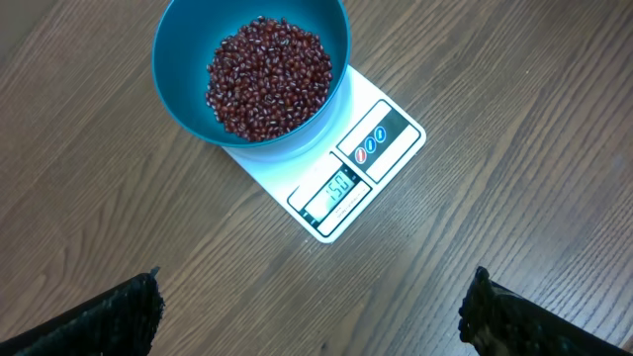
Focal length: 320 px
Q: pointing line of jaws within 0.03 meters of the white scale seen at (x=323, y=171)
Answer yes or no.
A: no
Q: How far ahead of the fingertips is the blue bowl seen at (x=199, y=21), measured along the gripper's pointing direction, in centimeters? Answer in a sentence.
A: In the pointing direction, the distance still to close between the jaws and the blue bowl seen at (x=199, y=21) is 26.5 centimeters.
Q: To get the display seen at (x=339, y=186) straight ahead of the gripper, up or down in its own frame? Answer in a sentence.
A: To aim directly at the display seen at (x=339, y=186), the end effector must shift, in its own frame, down.
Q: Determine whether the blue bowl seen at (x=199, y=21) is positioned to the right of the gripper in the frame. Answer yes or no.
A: no
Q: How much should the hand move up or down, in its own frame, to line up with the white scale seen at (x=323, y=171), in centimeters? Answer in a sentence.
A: The up/down move of the end effector in its own frame that lines it up with the white scale seen at (x=323, y=171) is 6.3 centimeters down.
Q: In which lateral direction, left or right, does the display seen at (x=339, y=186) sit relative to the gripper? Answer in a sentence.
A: With respect to the fingers, the display seen at (x=339, y=186) is located on the right.
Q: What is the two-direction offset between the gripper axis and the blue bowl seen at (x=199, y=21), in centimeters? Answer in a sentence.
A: Aligning the claw with the blue bowl seen at (x=199, y=21) in the end effector's frame takes 11.2 centimeters left and 7.3 centimeters up.
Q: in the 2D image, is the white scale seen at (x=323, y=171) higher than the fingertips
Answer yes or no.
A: Yes.
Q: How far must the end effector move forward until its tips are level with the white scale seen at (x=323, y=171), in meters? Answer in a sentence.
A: The fingertips would come level with the white scale seen at (x=323, y=171) after a forward move of 0.221 meters.
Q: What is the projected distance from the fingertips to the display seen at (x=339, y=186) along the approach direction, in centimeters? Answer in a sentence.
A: To be level with the display seen at (x=339, y=186), the gripper must still advance 21.4 centimeters.
